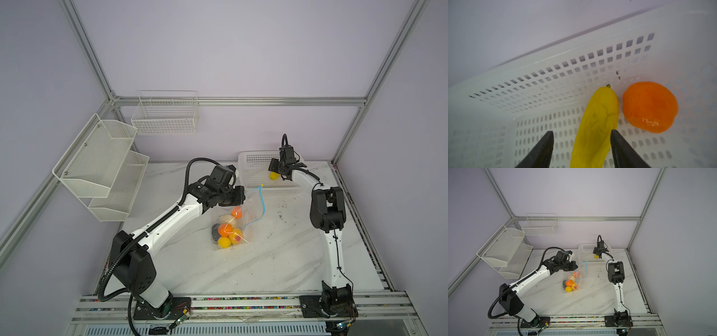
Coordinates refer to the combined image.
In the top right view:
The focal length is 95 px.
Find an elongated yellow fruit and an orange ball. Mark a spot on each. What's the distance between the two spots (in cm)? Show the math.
Elongated yellow fruit: at (596, 123), depth ≈ 12.0 cm
Orange ball: at (649, 107), depth ≈ 11.1 cm
Offset in the image plane ≈ 6.5 cm
Depth offset = 12.0 − 11.1 = 0.9 cm
Distance = √(offset in the image plane² + depth offset²) = √(6.5² + 0.9²) = 6.6 cm
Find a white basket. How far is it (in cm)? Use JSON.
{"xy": [564, 65], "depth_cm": 11.7}
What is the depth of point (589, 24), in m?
0.146
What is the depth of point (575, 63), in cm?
11.7
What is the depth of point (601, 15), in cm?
13.8
